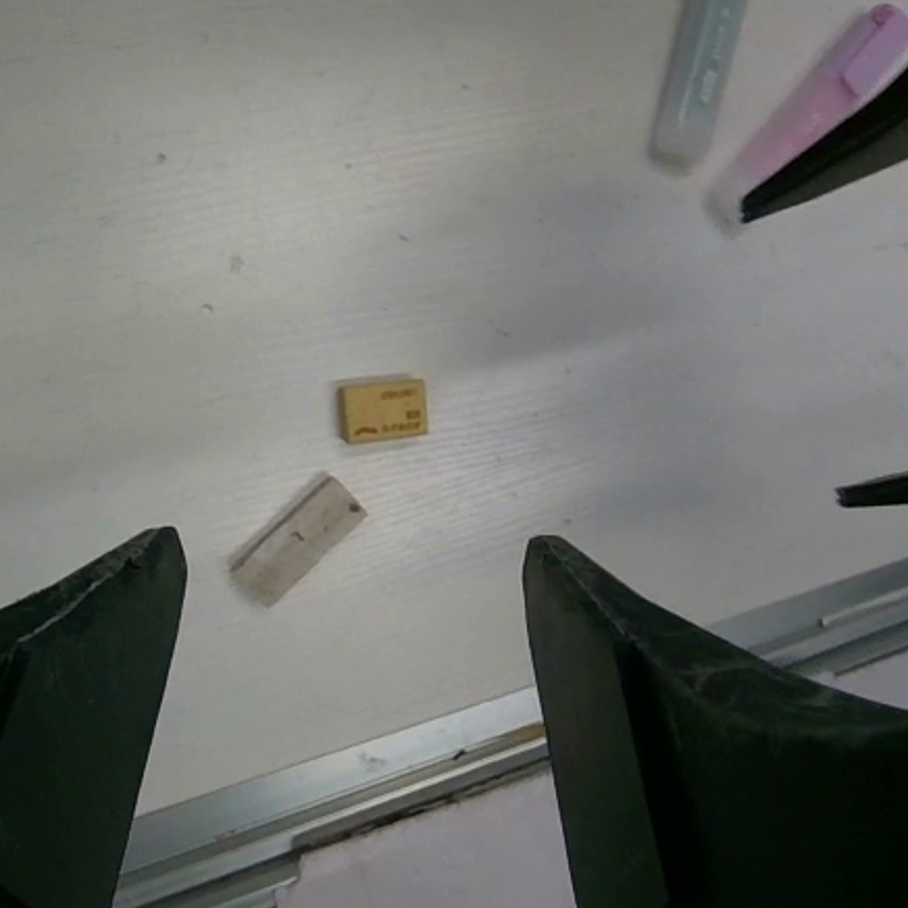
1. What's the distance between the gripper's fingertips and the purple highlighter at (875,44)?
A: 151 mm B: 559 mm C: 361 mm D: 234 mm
C
